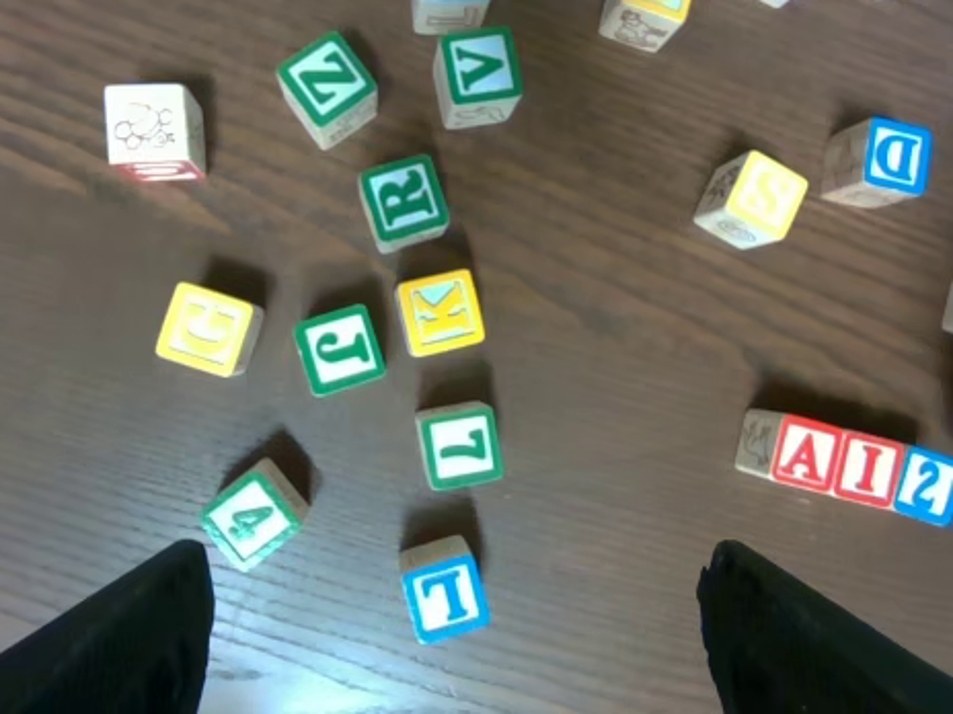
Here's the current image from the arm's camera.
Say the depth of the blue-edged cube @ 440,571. approximately 26.7 cm
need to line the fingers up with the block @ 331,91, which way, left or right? left
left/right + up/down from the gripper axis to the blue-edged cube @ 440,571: 0.4 cm left / 12.6 cm down
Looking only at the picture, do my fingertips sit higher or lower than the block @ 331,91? lower
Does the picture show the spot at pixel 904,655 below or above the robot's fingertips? below
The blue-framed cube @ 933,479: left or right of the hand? right
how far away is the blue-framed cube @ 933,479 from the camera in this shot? approximately 29.3 cm
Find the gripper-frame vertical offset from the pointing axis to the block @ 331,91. 4.7 cm up
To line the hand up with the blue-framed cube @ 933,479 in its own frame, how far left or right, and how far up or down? 21.4 cm right / 11.0 cm down
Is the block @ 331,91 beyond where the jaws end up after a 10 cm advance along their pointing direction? yes
